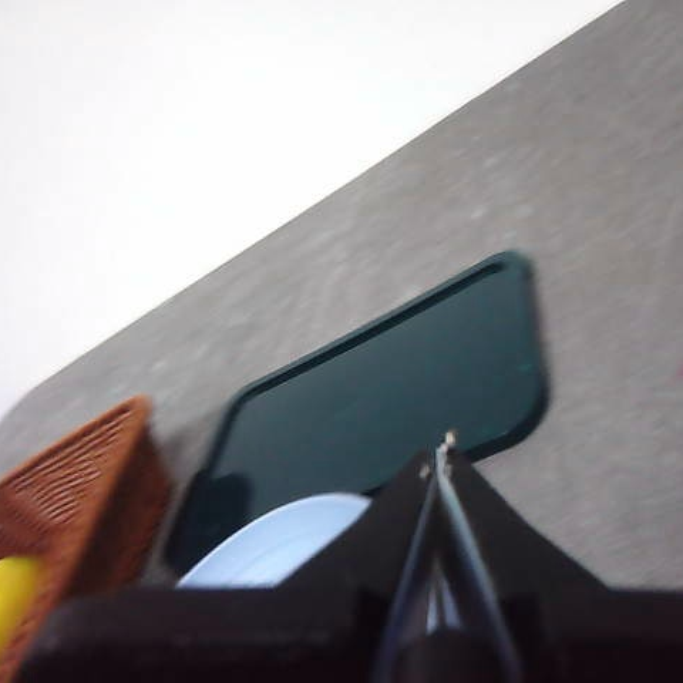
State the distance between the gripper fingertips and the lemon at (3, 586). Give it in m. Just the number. 0.39
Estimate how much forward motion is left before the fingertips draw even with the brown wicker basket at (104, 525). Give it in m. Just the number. 0.22
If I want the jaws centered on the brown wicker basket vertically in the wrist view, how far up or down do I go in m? down: 0.17
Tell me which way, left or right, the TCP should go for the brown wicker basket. left
